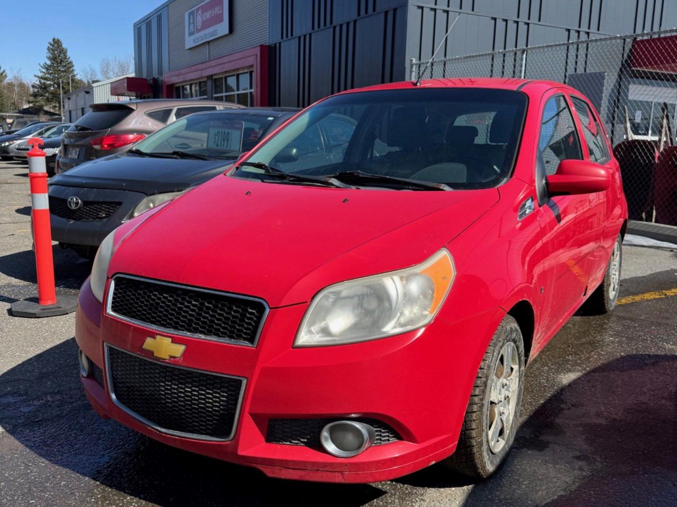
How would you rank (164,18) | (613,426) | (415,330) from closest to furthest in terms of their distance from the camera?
(415,330) < (613,426) < (164,18)

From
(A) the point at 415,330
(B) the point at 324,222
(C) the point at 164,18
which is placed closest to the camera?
(A) the point at 415,330

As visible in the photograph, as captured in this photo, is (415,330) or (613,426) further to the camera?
(613,426)

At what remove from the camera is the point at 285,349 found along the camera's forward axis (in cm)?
203

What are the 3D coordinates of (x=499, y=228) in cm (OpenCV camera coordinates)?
(64, -10, 249)

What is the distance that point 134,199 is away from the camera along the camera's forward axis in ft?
16.5

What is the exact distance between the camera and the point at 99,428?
2.98m

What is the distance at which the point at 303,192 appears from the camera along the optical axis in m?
2.85

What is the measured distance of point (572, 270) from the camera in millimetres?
3357

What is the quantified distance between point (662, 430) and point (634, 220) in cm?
715

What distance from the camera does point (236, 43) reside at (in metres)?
22.2

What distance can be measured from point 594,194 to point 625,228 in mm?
1406

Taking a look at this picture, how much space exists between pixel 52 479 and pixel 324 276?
57.2 inches

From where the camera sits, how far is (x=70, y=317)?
15.1 feet

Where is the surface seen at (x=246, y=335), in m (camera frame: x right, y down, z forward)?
(-0.30, 0.27, 2.07)

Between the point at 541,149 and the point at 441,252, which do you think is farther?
the point at 541,149

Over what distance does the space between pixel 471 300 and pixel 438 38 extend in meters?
12.8

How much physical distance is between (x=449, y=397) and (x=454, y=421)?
10 centimetres

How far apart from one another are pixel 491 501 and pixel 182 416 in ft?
4.00

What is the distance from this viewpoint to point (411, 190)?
2.79m

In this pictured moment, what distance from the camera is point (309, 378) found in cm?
200

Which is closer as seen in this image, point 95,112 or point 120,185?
point 120,185

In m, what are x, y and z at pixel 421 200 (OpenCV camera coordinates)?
(0.35, -0.22, 2.63)
